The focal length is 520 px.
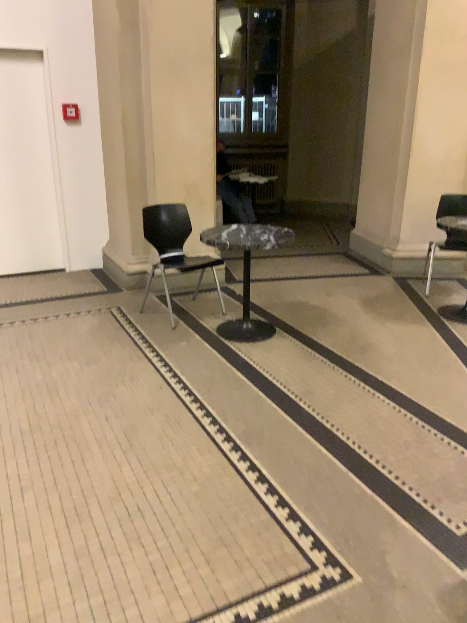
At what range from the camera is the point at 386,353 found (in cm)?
339

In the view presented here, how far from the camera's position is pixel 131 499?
2.06 meters

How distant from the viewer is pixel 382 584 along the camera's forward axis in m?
1.68

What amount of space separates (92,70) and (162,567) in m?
4.37

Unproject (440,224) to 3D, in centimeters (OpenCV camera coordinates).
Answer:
(181, -70, 450)

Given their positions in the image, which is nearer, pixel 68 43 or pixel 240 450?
pixel 240 450

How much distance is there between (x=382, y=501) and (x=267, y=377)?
1125mm

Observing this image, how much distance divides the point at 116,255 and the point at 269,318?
5.32 feet

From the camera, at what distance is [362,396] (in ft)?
9.32

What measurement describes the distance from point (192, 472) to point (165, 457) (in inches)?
6.4

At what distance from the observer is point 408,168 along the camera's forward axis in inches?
193

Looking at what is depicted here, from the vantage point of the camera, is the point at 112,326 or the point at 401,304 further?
the point at 401,304

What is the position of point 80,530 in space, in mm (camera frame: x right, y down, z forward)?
(-555, 823, 1885)

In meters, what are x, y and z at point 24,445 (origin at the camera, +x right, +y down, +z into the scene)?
(-0.96, 0.65, 2.40)

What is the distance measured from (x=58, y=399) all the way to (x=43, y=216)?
270 cm

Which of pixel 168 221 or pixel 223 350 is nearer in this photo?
pixel 223 350

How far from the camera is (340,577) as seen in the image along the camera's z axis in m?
1.70

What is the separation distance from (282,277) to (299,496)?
2.93 m

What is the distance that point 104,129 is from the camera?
4.43 m

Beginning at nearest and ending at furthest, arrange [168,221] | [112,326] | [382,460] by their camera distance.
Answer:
[382,460], [112,326], [168,221]

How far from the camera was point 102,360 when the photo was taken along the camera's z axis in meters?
3.23

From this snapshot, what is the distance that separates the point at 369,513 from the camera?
6.49 feet

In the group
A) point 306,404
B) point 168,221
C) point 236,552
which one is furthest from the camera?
point 168,221
